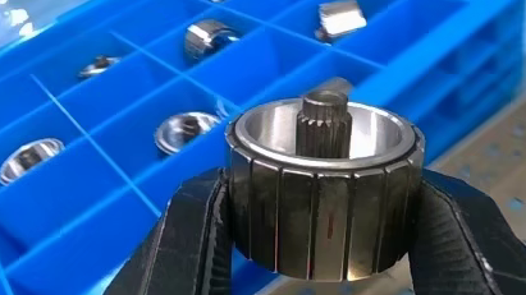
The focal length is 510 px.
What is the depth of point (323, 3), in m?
0.290
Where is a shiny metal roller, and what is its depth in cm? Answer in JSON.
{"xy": [325, 166], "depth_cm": 7.8}
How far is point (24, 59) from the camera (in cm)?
30.5
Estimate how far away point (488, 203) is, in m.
0.078
